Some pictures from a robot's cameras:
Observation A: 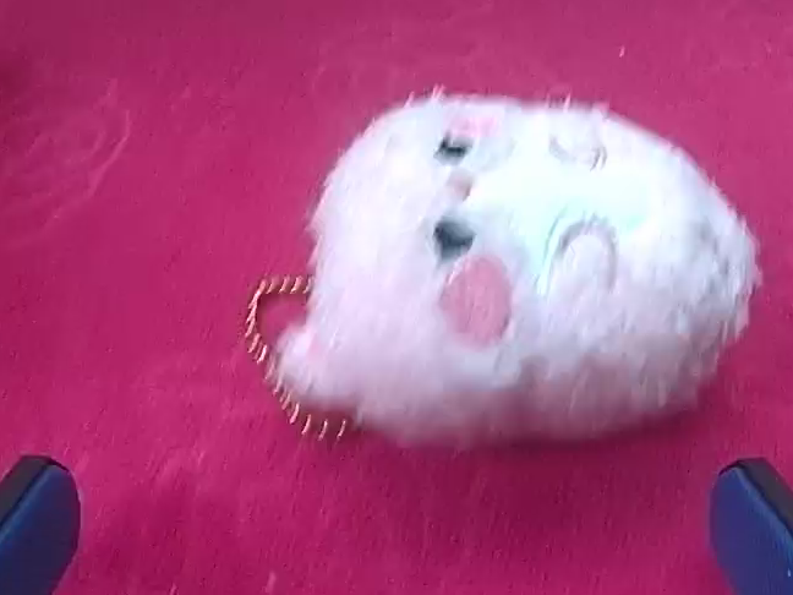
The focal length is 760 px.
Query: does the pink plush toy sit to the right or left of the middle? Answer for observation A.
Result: Right.
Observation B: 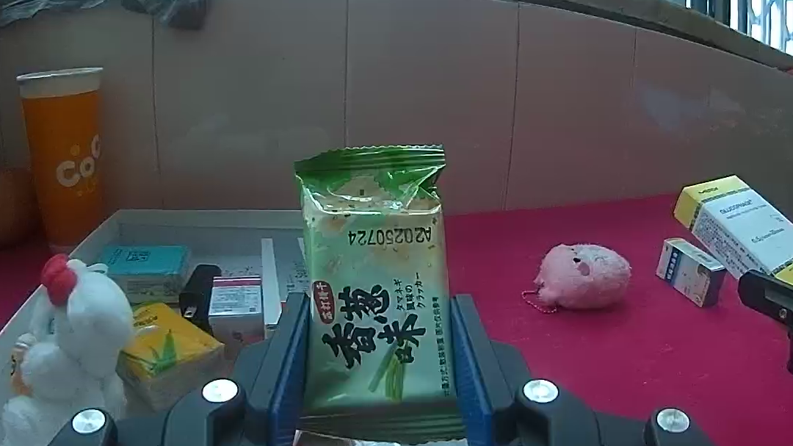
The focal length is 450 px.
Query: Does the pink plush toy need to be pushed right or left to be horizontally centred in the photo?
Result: Left.
